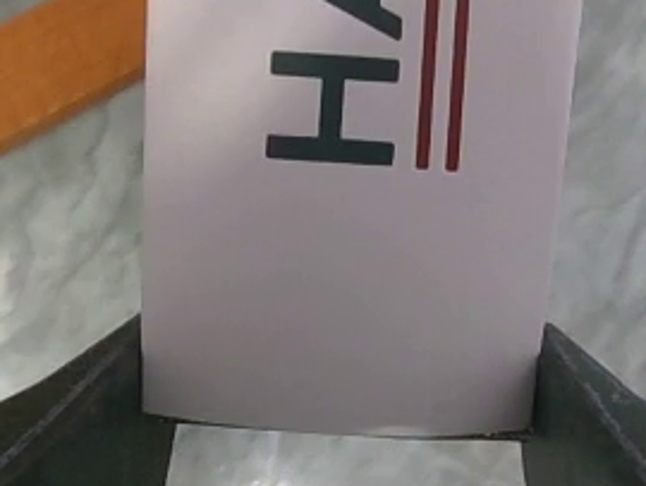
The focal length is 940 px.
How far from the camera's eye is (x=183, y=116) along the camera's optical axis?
12.3 cm

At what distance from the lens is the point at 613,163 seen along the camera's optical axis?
220 mm

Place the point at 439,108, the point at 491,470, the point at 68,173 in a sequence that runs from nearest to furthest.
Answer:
the point at 439,108, the point at 68,173, the point at 491,470

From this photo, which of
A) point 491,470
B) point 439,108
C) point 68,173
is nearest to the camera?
point 439,108

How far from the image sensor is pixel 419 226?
0.12 metres

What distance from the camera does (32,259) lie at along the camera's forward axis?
0.20 meters

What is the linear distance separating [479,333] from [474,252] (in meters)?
0.01

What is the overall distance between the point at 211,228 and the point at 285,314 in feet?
0.05

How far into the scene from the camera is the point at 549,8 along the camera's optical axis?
0.12 metres

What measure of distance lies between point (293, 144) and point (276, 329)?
25 millimetres

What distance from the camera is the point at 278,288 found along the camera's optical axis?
0.414 feet

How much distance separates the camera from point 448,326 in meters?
0.13

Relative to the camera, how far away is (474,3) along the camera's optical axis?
0.393 feet

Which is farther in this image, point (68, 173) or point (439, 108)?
point (68, 173)

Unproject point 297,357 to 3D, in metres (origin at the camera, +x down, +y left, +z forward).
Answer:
(0.015, 0.003, 0.128)

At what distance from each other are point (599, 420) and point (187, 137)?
0.06 m

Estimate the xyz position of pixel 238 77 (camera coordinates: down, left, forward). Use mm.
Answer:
(-21, 11, 122)

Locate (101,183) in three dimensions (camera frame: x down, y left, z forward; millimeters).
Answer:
(-13, 47, 203)

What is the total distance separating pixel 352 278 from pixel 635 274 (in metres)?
0.12

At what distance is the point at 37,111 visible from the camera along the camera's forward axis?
0.18m

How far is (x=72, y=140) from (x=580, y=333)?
0.409 ft

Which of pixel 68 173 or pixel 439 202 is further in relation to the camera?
pixel 68 173

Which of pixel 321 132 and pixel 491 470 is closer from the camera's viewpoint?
pixel 321 132
